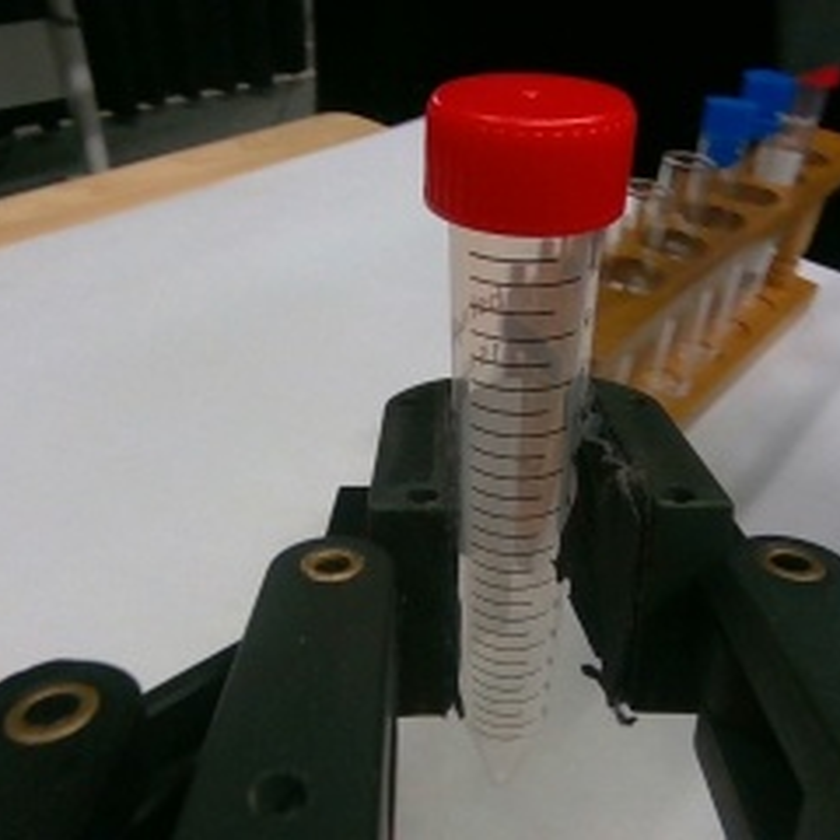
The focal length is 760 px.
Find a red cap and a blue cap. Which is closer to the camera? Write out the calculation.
Red cap: pixel (530, 131), depth ≈ 6.1 cm
Blue cap: pixel (726, 113), depth ≈ 24.9 cm
Comparison: 6.1 < 24.9
Closer: red cap
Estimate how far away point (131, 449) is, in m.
0.277
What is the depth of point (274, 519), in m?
0.257
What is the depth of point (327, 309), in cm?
35.7
